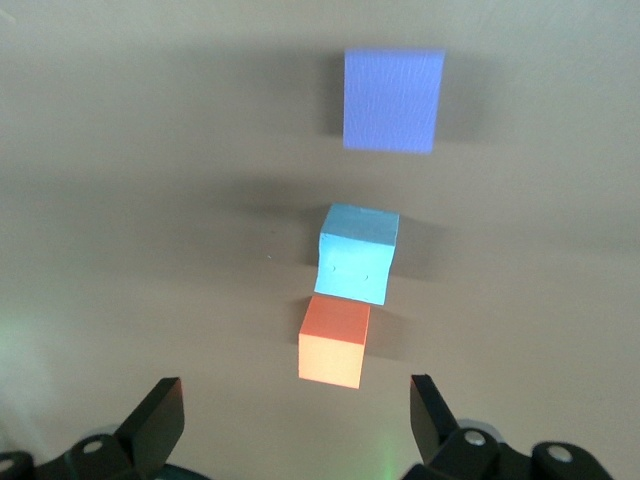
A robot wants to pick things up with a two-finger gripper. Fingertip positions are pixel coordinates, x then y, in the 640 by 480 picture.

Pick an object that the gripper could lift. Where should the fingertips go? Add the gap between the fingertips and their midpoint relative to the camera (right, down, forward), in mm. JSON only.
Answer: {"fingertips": [[297, 337], [376, 344]], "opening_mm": 85, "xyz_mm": [14, 103, 404]}

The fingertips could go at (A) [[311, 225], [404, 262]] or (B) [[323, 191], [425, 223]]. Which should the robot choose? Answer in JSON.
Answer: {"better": "A", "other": "slips"}

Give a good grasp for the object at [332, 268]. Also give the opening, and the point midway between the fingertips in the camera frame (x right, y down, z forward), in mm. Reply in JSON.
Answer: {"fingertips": [[313, 244], [402, 260]], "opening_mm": 80, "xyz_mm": [31, 10, 345]}

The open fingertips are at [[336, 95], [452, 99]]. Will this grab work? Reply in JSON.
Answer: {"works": true}

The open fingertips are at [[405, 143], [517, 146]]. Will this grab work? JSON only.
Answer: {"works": false, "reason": "finger_hits_object"}

